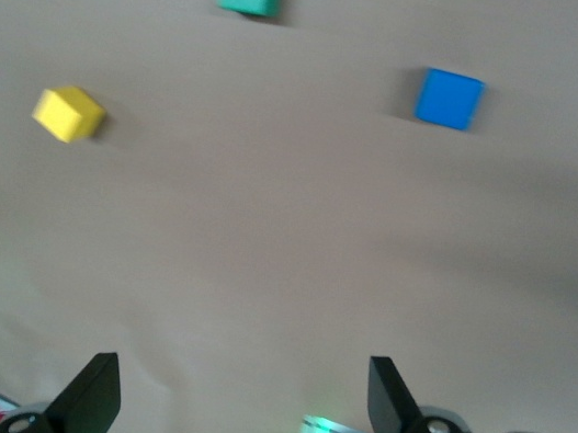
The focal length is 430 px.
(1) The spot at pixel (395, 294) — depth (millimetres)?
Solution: 566 mm
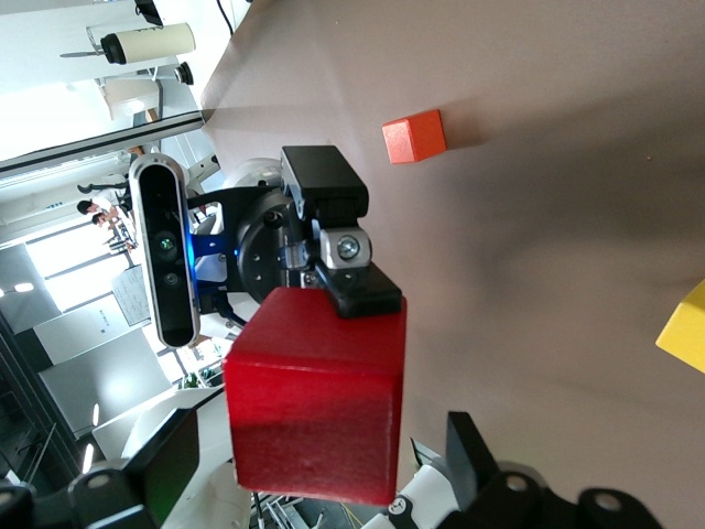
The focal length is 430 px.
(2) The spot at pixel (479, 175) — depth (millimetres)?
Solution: 474 mm
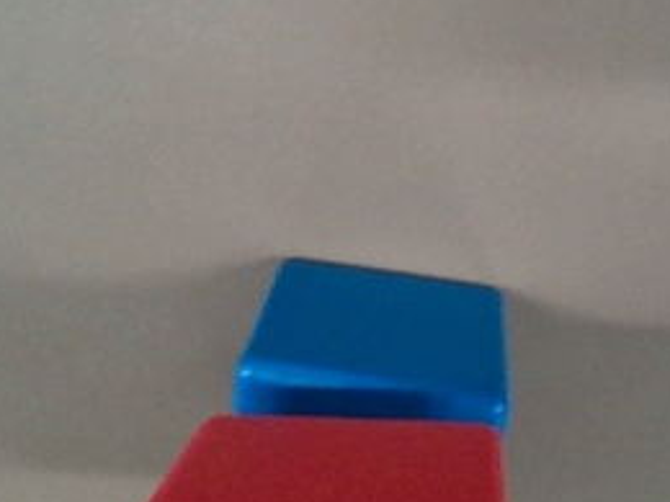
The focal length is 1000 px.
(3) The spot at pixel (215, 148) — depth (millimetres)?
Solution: 214 mm
